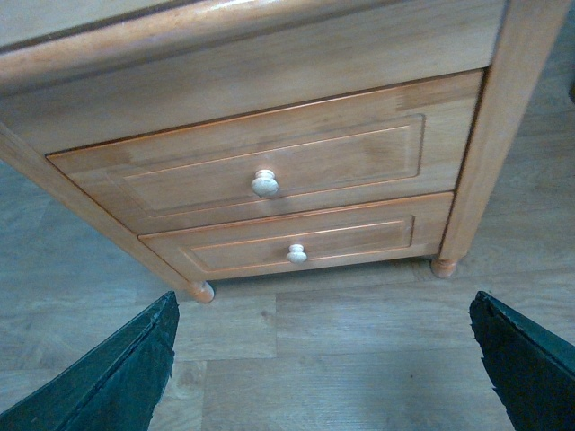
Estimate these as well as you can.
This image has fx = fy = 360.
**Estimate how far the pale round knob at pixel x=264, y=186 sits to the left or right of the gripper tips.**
0.030 metres left

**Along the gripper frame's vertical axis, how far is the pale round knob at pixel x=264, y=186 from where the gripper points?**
0.065 metres down

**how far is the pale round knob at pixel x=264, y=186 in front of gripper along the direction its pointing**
0.218 metres

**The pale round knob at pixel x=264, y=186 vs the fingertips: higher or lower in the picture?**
higher

